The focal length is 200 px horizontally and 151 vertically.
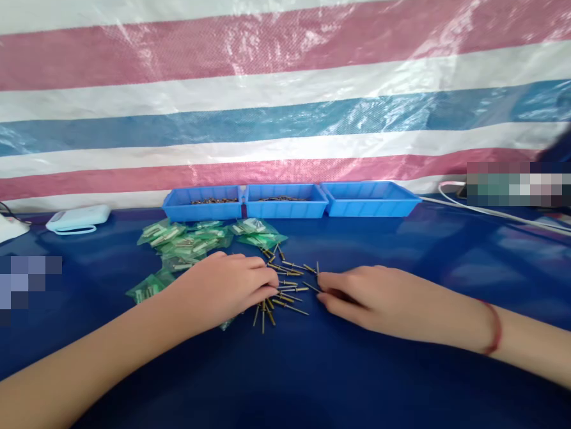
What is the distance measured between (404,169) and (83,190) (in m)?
0.73

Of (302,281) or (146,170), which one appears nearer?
(302,281)

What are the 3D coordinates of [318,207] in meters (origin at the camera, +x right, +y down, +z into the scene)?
(0.055, -0.018, 0.381)

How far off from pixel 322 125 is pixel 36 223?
64.0 centimetres

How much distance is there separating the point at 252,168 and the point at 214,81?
207 mm

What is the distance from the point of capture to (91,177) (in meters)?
0.37

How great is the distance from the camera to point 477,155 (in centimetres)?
50.4

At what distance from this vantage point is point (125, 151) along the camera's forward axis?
349mm

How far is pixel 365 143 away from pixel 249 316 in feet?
1.41

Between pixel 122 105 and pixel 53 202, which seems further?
pixel 53 202

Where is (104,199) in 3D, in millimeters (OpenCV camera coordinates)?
(-435, -48, 403)

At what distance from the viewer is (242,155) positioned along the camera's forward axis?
16.45 inches

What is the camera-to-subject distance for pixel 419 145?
0.45m

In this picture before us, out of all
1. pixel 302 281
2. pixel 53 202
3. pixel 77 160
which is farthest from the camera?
pixel 53 202

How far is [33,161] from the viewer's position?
0.31 m

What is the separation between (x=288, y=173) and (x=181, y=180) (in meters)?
0.24

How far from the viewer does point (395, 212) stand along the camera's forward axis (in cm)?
42.3

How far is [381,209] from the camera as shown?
411 mm

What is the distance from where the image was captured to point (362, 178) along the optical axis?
487 millimetres

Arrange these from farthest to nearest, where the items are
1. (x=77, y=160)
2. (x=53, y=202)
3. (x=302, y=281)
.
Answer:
(x=53, y=202) > (x=77, y=160) > (x=302, y=281)

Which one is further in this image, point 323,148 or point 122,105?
point 323,148

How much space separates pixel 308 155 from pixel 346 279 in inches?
12.90

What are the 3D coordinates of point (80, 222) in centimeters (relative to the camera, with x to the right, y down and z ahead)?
(-38.3, 2.2, 30.4)
